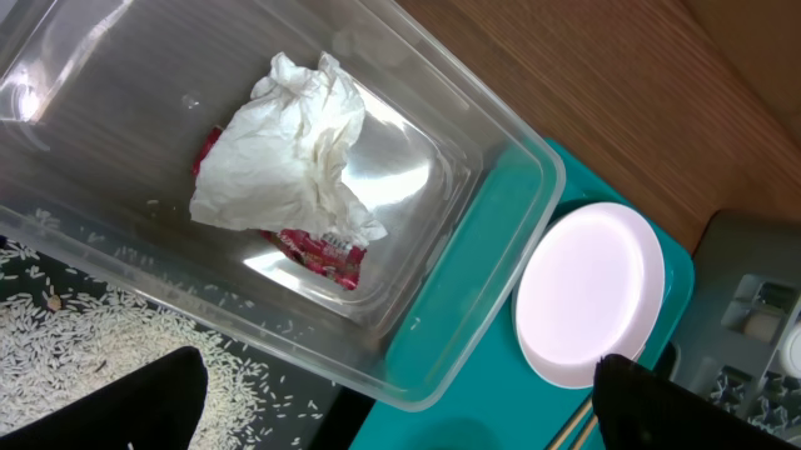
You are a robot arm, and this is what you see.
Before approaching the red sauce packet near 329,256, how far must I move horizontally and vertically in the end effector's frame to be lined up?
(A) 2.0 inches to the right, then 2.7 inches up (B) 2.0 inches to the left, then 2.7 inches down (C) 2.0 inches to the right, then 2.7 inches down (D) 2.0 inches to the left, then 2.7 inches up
B

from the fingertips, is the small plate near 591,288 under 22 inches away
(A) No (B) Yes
B

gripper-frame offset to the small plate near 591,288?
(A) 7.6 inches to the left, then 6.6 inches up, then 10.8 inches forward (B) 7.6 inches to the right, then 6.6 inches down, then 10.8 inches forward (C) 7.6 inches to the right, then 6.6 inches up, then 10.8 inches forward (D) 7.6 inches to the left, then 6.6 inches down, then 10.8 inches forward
B

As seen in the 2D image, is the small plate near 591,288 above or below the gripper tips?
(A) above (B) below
A

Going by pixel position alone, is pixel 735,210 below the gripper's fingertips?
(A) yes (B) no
B

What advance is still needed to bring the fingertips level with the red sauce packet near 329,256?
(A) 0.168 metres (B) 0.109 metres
A

